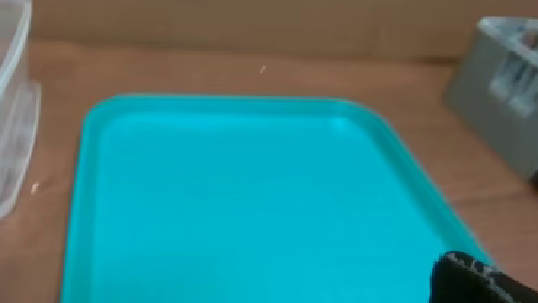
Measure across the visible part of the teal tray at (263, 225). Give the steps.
Real size ≈ 30.6 cm
Opposite edges: (69, 230), (467, 230)
Size in pixels = 467 - 69 = 398 px
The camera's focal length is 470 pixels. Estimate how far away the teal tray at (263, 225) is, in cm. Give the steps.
Depth = focal length × real size / size in pixels = 470 × 30.6 / 398 = 36.1 cm
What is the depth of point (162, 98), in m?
0.483
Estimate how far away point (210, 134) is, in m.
0.461
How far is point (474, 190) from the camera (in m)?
0.444
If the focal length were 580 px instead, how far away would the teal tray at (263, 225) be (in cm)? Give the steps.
Depth = focal length × real size / size in pixels = 580 × 30.6 / 398 = 44.6 cm
